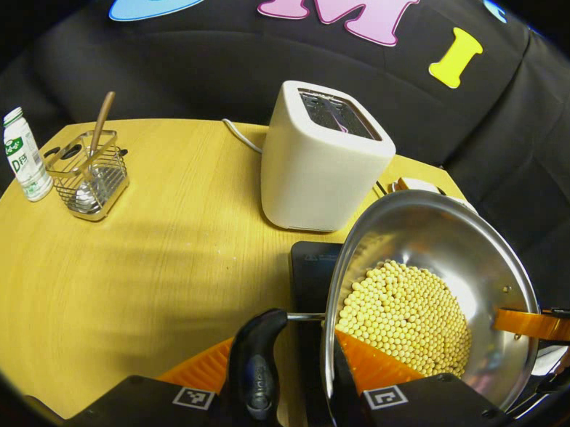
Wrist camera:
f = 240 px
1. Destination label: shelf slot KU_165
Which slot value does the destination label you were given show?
KU_165
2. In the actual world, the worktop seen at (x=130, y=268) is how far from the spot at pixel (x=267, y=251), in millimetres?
178 millimetres
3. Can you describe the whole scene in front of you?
I'm looking down at a light wooden table with a black cloth hanging behind it, decorated with colourful cut-out letters. A metal pan holding many small, round, pale yellow pieces is at the right, near a white box-shaped appliance. A white bottle and a small wire basket holding utensils stand at the left.
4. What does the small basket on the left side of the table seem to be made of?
Metal wire
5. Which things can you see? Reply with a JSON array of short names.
["table", "white bottle", "wire basket with utensils", "white box-shaped appliance", "metal pan", "small round pale yellow pieces", "black cloth", "colourful letters", "orange and black gripper parts"]
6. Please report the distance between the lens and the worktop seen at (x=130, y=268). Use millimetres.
231 millimetres
